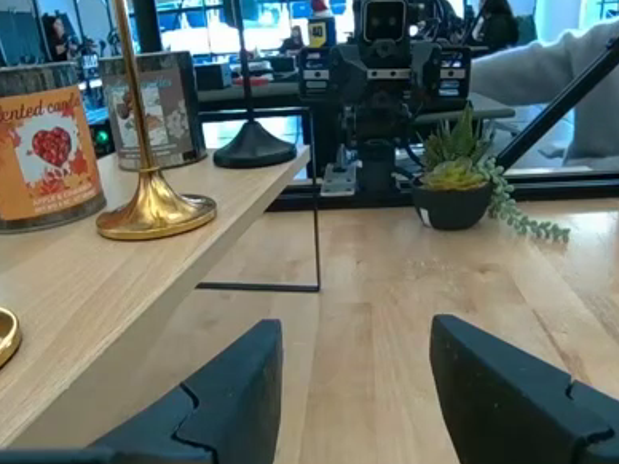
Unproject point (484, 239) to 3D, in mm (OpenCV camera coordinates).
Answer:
(206, 10, 613)

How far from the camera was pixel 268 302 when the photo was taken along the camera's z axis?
50.9cm

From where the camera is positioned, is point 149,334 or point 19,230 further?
point 19,230

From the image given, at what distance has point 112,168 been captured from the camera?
43.8cm

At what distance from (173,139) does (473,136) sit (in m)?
0.39

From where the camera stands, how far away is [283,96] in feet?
3.55

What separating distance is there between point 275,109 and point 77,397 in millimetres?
989

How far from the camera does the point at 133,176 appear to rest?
40.9 centimetres

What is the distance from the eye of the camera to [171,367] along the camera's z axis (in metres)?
0.42

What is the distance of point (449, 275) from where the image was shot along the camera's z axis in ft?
1.75

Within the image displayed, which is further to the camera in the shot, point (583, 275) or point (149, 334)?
point (583, 275)

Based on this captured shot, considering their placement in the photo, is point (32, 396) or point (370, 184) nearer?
point (32, 396)

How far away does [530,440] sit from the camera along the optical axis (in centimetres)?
6.8

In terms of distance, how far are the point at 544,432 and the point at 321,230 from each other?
2.028 feet

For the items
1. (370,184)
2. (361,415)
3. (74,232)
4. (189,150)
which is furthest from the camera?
(370,184)

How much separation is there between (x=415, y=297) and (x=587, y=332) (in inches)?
5.82

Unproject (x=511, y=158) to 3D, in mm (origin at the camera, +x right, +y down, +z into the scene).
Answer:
(286, -104, 739)

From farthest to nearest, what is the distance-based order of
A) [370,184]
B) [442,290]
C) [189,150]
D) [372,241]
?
1. [370,184]
2. [372,241]
3. [442,290]
4. [189,150]

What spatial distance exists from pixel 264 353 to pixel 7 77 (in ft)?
0.84

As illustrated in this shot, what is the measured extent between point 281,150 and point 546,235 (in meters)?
0.36

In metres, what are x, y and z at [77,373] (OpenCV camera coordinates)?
(-0.072, 0.044, 0.158)

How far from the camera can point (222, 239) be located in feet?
0.88

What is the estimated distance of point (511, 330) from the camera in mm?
429
